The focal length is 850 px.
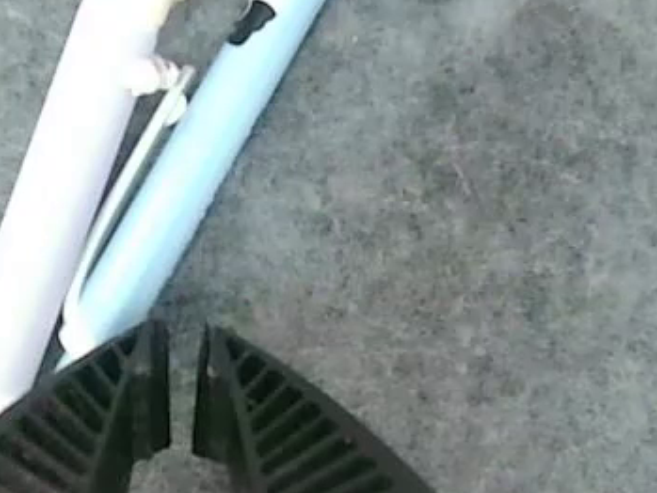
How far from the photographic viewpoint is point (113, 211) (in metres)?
0.127

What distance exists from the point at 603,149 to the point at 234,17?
67 mm

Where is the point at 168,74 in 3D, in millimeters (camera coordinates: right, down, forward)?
(-23, -25, 122)

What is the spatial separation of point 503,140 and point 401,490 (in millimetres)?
73

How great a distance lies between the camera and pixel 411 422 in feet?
0.470

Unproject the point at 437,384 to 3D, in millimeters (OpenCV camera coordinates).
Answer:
(17, 22, 145)

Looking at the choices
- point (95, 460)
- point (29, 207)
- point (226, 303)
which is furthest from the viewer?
point (226, 303)

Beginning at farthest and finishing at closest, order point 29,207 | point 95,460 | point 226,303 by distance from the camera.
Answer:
point 226,303 → point 29,207 → point 95,460

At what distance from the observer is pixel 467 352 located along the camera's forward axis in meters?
0.146

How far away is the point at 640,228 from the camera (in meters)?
0.155

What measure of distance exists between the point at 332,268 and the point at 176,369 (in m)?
0.030

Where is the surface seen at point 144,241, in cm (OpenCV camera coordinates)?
(-2.7, -0.1, 12.4)

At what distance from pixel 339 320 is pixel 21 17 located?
0.230ft

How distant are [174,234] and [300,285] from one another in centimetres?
2.4

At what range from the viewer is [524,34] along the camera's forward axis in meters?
0.150

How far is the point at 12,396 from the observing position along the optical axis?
0.118 m

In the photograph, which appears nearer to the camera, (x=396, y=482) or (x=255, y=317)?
(x=396, y=482)

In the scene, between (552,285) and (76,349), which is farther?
(552,285)

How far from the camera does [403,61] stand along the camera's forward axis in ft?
0.473

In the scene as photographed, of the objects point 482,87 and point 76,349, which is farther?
point 482,87

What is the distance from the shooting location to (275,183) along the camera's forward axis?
0.138m

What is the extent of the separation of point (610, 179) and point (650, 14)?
0.099 feet

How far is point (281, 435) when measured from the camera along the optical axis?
103mm
